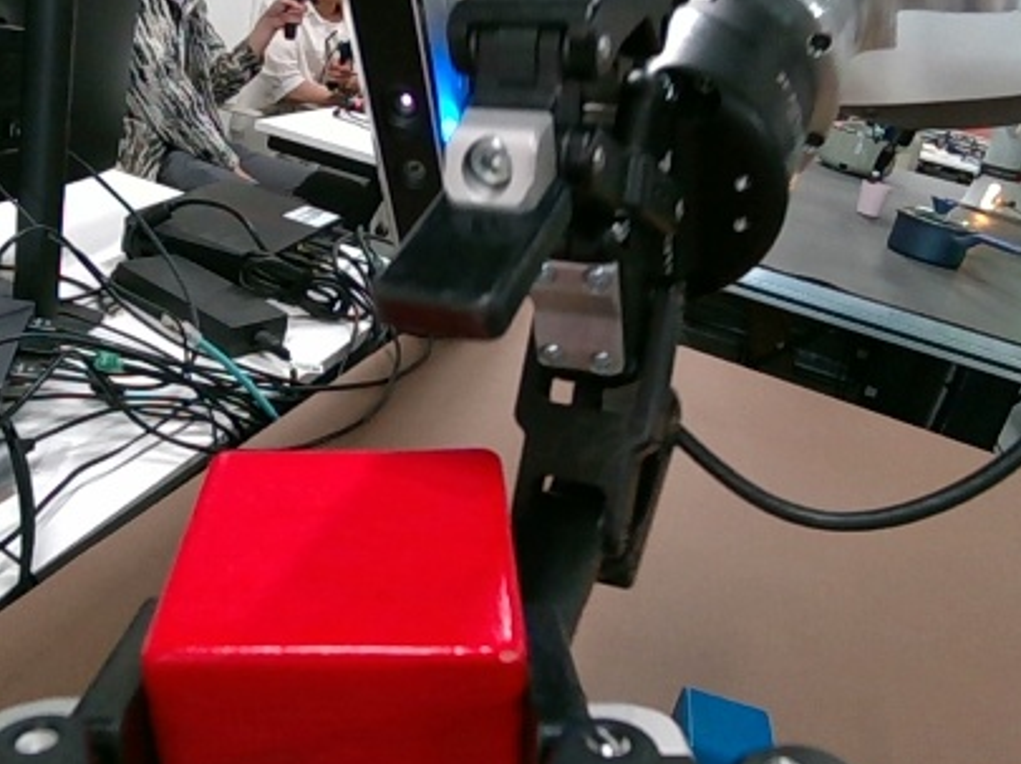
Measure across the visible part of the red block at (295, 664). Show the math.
True span ≈ 4.7 cm
Endpoints: (144, 664), (525, 664)
Apparent span = 525 − 144 = 381 px
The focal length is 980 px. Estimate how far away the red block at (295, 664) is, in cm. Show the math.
Distance from the camera = focal length × true span / apparent span = 980 × 4.7 / 381 = 12.1 cm
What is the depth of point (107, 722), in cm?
12.1
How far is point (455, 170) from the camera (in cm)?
20.1
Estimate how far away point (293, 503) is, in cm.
14.6
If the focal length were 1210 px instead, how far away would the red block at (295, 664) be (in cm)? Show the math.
Distance from the camera = focal length × true span / apparent span = 1210 × 4.7 / 381 = 14.9 cm
